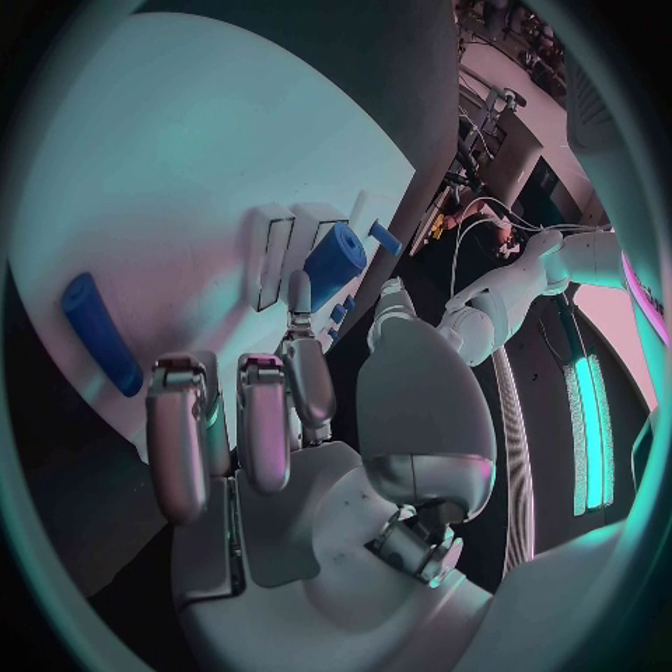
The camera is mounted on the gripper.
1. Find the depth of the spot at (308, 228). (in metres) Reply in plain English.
From the lens, the spot at (308, 228) is about 0.109 m away.
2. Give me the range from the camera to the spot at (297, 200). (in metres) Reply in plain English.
The image puts the spot at (297, 200) at a depth of 0.107 m.
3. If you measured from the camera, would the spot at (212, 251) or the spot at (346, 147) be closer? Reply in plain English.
Of the spot at (212, 251) and the spot at (346, 147), the one in front from the camera's view is the spot at (212, 251).
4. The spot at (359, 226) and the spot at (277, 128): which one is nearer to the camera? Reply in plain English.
Out of the spot at (359, 226) and the spot at (277, 128), closest to the camera is the spot at (277, 128).
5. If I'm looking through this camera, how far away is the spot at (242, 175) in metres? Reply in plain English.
The distance between the lens and the spot at (242, 175) is 0.070 m.
